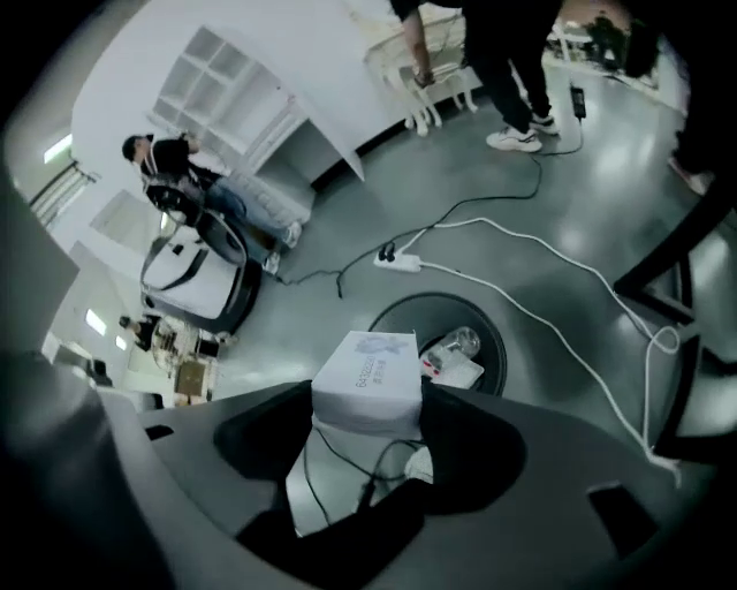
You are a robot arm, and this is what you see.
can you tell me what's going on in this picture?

a gripper holds a small white box in a room with people standing around, white furniture and cables running across a grey floor.

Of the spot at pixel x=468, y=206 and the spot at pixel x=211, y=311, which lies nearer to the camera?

spot at pixel x=468, y=206

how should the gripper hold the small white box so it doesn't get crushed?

grip its sides gently

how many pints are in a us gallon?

8 pints

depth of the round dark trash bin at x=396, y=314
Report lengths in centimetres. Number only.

32

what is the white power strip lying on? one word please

floor

